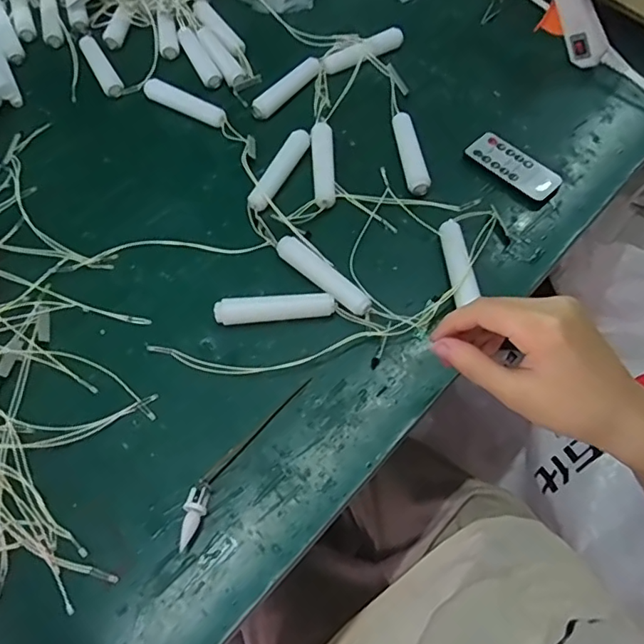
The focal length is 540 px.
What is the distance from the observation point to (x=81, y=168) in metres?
0.498

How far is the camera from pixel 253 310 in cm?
41.4

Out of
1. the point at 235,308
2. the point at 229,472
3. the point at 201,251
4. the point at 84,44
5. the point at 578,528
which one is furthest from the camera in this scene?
the point at 578,528

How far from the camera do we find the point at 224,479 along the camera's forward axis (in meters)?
0.367

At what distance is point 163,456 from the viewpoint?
1.223ft

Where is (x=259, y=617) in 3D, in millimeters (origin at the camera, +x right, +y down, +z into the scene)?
(-69, 327, 611)

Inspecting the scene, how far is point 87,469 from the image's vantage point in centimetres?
37.1

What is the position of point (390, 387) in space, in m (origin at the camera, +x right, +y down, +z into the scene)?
(0.049, 0.048, 0.395)

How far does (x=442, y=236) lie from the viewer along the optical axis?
1.446 ft

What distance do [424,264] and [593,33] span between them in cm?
31.3

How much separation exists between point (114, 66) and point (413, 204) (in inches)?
13.85

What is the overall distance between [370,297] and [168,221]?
0.629 ft

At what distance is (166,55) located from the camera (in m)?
0.562

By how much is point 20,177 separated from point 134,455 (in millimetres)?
286

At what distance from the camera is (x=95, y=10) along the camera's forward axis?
591 mm

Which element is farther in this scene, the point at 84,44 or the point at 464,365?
the point at 84,44

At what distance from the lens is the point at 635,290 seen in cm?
67.5

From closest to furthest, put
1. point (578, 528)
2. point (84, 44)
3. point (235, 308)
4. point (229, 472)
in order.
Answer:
point (229, 472) < point (235, 308) < point (84, 44) < point (578, 528)

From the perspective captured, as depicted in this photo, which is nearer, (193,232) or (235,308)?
(235,308)

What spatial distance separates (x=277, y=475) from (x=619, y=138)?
441mm

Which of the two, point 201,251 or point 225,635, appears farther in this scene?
point 201,251

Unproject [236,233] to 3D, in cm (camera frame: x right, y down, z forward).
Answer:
(-7.3, -7.6, 45.9)

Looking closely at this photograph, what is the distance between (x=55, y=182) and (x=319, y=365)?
299 mm
